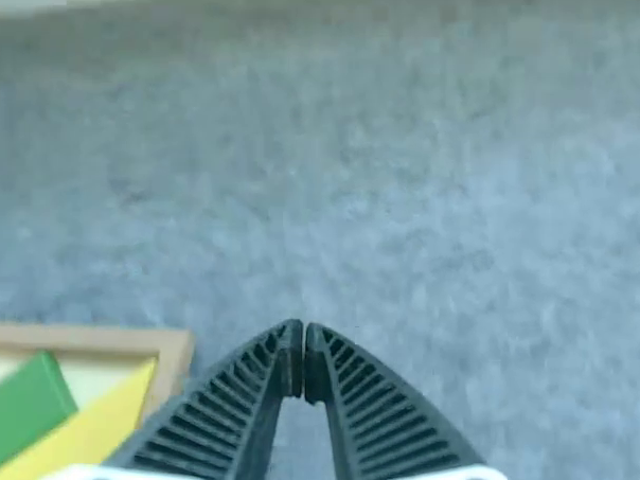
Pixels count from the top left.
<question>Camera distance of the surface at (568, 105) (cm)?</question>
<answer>The camera is 25.7 cm from the surface at (568, 105).</answer>
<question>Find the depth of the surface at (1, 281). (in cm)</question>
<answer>The camera is 23.4 cm from the surface at (1, 281).</answer>
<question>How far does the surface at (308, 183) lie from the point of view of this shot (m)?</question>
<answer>It's 0.248 m away.</answer>
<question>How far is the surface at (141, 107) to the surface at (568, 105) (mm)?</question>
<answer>roughly 252 mm</answer>
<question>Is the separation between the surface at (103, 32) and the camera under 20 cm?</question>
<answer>No</answer>
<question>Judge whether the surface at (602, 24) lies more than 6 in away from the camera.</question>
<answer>Yes</answer>
